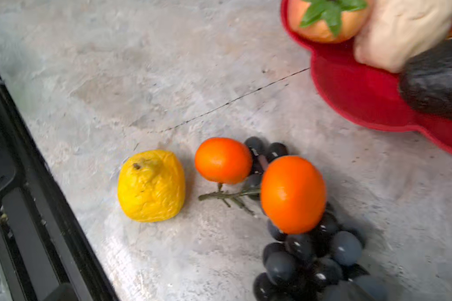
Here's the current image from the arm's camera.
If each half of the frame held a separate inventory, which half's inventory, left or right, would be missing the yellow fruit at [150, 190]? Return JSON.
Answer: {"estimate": "right"}
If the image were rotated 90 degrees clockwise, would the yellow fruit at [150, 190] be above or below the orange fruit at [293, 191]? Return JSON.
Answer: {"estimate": "above"}
